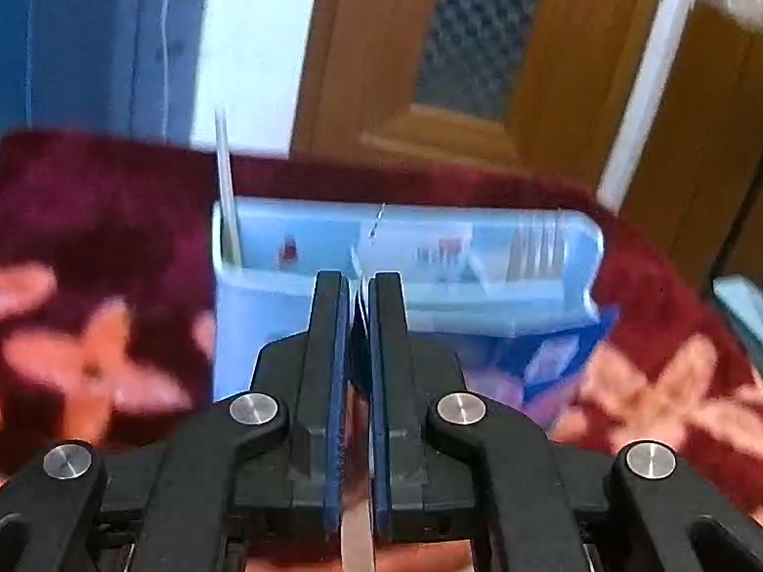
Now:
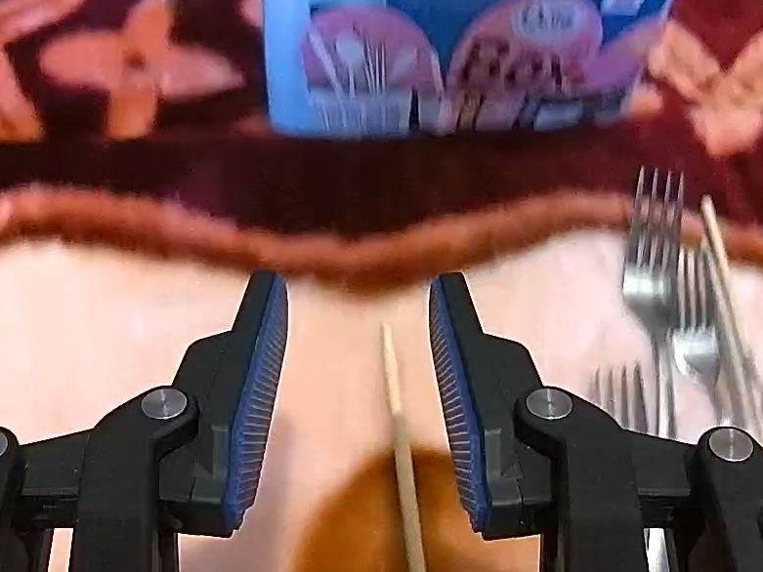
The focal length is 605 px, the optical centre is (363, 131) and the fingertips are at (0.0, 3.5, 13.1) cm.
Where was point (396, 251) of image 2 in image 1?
out of view
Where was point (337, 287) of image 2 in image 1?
out of view
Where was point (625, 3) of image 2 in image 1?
[547, 371]
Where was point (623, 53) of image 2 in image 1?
[546, 404]
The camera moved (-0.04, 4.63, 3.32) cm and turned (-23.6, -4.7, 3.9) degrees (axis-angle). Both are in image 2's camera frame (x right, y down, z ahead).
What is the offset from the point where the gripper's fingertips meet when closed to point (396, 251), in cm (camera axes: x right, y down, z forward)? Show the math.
Same point in image 1: out of view, so can't triangulate
Estimated depth ≈ 22.2 cm
Right of the camera = (x - centre x) * depth / focal length = (396 - 363) * 22.2 / 605 = 1.2 cm
Down from the camera = (y - centre y) * depth / focal length = (251 - 131) * 22.2 / 605 = 4.4 cm
Offset = (right, down, depth) - fingertips = (1.2, 4.4, 22.2) - (0.0, 3.5, 13.1) = (1.2, 0.9, 9.1) cm
If I closed now, would that point be between the fingertips? no
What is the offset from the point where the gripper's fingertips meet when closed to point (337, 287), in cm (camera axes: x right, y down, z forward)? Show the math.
Same point in image 1: out of view, so can't triangulate
Estimated depth ≈ 21.0 cm
Right of the camera = (x - centre x) * depth / focal length = (337 - 363) * 21.0 / 605 = -0.9 cm
Down from the camera = (y - centre y) * depth / focal length = (287 - 131) * 21.0 / 605 = 5.4 cm
Offset = (right, down, depth) - fingertips = (-0.9, 5.4, 21.0) - (0.0, 3.5, 13.1) = (-0.9, 1.9, 7.9) cm
If I closed now, would that point be between the fingertips? no
